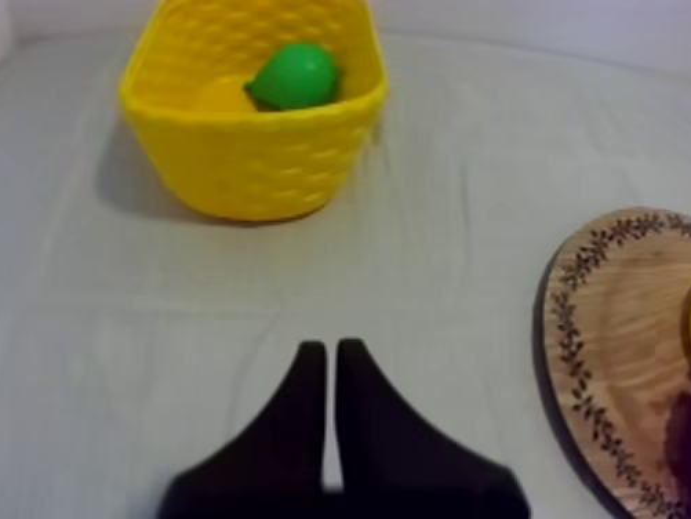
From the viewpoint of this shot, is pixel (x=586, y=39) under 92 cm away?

Yes

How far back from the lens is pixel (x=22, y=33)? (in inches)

Approximately 23.9 in

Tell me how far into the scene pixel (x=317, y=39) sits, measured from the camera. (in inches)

Approximately 19.5 in

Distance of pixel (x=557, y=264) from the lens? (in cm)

Approximately 41.7 cm

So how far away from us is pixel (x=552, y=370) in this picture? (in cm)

Approximately 35.6 cm

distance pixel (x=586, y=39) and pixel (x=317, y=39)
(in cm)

Approximately 40.9 cm

